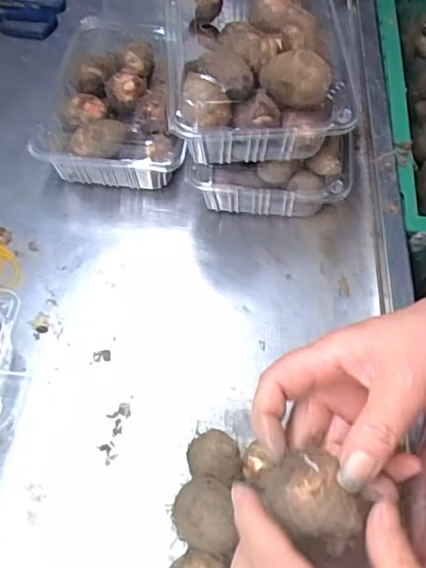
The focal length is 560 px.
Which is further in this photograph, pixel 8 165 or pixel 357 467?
pixel 8 165

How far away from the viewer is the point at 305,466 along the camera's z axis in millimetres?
265

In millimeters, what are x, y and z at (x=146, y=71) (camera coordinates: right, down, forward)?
(-61, -197, 505)

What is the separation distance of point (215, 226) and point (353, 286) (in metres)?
0.126

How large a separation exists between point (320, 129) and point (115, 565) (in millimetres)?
319

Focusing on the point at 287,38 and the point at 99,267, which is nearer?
the point at 287,38

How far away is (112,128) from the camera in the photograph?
0.445m

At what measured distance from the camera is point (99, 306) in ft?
1.480

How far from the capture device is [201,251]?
1.550 ft

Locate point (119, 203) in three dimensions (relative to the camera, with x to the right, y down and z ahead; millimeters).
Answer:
(-84, -72, 495)

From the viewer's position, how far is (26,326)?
43.9cm

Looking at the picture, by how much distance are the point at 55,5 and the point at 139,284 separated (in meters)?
0.361

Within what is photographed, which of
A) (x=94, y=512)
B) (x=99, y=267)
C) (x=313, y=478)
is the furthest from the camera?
(x=99, y=267)

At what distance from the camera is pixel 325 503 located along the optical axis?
25.7cm

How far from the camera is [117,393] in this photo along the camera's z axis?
0.415m

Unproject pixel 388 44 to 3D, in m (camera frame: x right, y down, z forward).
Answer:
(0.190, -0.259, 0.591)

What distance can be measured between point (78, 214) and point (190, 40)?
18.4cm

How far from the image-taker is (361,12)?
56.2 cm

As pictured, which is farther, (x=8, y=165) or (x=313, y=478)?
(x=8, y=165)

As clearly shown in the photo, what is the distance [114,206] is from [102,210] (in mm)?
11

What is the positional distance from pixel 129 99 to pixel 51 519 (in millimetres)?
329

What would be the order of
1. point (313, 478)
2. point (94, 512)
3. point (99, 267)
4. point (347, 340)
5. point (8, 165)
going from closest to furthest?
point (313, 478) < point (347, 340) < point (94, 512) < point (99, 267) < point (8, 165)

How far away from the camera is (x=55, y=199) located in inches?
19.51
